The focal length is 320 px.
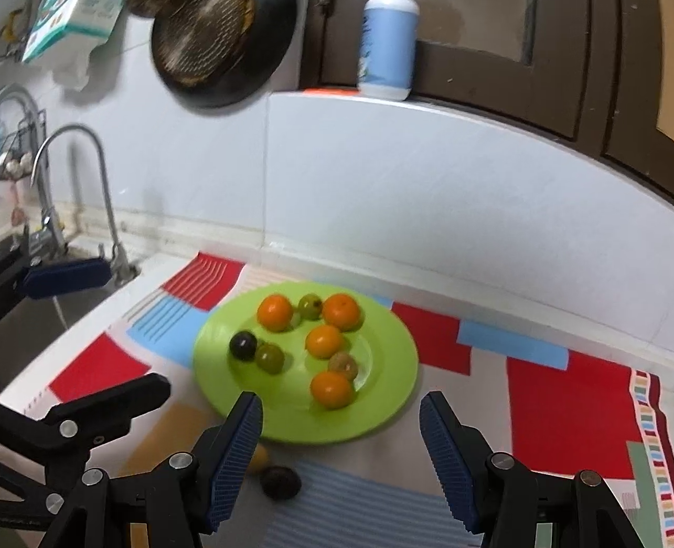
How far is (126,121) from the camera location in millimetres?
406

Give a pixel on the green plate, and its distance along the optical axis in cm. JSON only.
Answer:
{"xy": [388, 368], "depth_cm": 29.2}

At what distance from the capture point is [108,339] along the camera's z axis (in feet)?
0.929

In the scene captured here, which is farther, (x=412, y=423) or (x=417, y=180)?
(x=417, y=180)

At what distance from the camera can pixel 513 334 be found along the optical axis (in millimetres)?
348

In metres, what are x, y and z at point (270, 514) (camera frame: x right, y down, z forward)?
(-0.047, 0.163, 0.173)

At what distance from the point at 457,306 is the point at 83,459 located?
14.70 inches

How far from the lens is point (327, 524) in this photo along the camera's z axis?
171 mm

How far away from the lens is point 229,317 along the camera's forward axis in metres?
0.332

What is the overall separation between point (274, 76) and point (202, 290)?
0.279 m

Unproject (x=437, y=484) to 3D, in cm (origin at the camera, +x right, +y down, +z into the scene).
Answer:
(7.8, 16.0, 20.2)

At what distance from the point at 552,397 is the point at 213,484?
0.355 meters

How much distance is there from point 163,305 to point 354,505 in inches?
12.00

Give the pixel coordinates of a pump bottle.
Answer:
(387, 32)

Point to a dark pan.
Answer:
(227, 28)

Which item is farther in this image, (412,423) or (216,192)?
(216,192)

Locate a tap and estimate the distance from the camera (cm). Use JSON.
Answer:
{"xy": [105, 175], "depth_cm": 34.8}

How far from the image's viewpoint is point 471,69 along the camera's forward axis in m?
0.306

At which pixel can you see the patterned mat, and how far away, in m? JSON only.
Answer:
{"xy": [566, 410], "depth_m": 0.264}

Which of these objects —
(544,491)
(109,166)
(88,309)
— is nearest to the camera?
(544,491)

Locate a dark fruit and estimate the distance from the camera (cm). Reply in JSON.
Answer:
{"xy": [281, 482], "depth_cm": 17.9}

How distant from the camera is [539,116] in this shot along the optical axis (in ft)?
0.986

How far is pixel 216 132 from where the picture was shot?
37.5 centimetres
